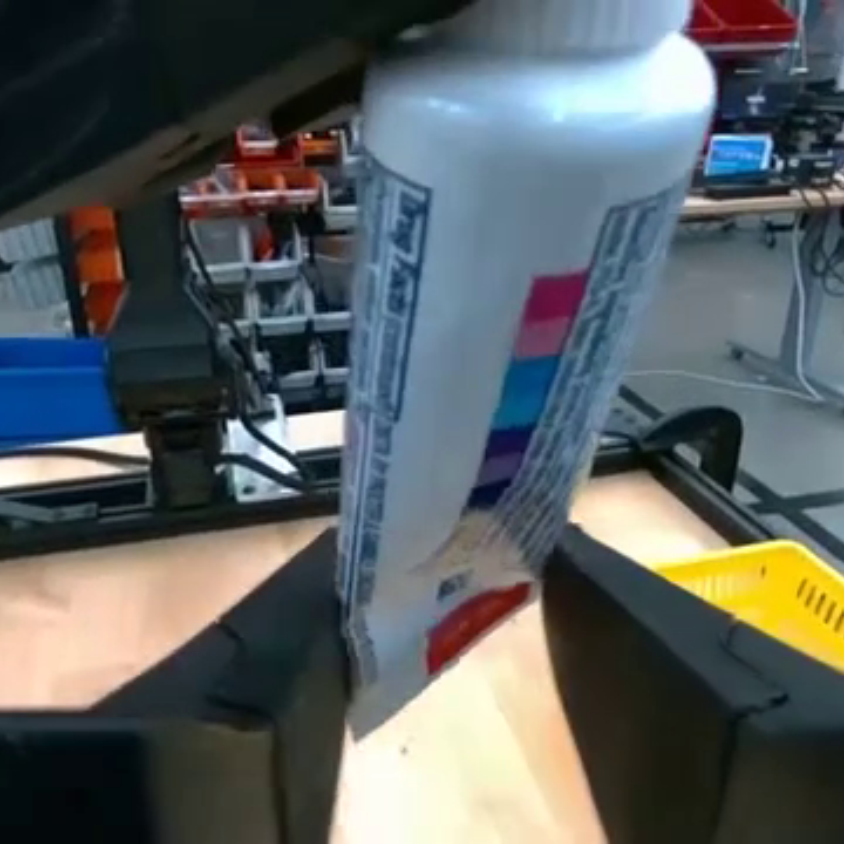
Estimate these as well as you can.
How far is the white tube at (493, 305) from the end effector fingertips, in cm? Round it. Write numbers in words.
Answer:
Six centimetres
